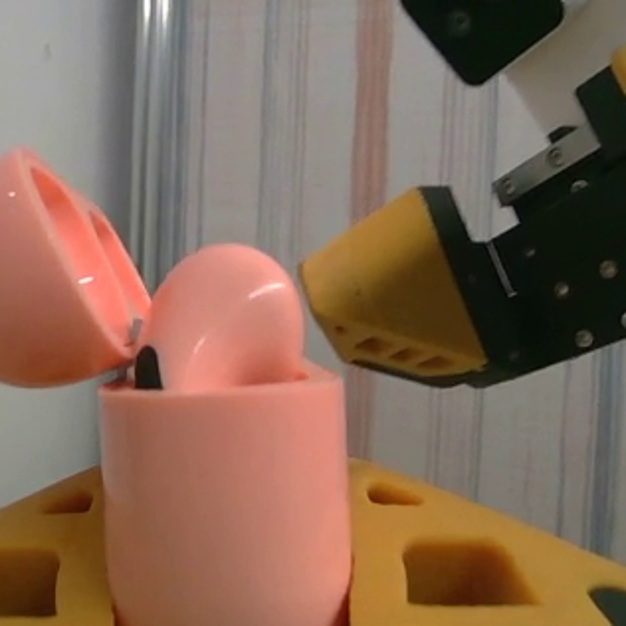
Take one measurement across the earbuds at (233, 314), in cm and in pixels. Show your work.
Physical span ≈ 1.5 cm
Endpoints: (149, 326), (300, 306)
Apparent span = sqrt((300 - 149)^2 + (326 - 306)^2) = 152 px
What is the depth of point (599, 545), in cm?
68.9
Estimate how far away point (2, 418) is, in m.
0.805
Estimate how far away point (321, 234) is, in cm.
81.3
